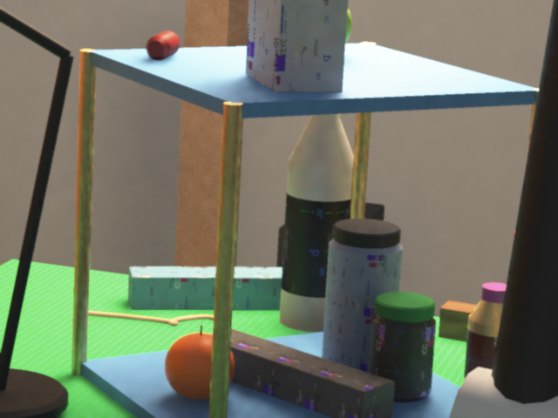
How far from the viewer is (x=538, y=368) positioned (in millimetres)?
1329

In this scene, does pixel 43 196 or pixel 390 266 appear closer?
pixel 43 196

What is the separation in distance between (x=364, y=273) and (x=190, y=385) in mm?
216

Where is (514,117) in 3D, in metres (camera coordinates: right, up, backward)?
(0.682, 0.266, -5.064)

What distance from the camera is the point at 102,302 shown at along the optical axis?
6.630 ft

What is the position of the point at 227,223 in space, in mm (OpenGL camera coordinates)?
(-43, -12, -1465)

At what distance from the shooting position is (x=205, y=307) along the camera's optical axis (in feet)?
6.601

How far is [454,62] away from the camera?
198.03 inches

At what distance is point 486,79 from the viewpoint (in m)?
1.653

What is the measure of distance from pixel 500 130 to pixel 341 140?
3.204m

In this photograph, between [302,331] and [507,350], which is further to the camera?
[302,331]

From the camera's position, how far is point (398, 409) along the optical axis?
5.507 feet

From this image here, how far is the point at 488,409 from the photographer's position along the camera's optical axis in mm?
1338

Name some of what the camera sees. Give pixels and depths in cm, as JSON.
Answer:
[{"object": "plug", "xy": [162, 45], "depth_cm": 164.6}]

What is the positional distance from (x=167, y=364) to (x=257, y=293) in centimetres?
37.1

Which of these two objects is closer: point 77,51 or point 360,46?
point 360,46

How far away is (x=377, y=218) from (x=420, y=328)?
1.833 metres

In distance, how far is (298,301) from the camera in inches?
76.77
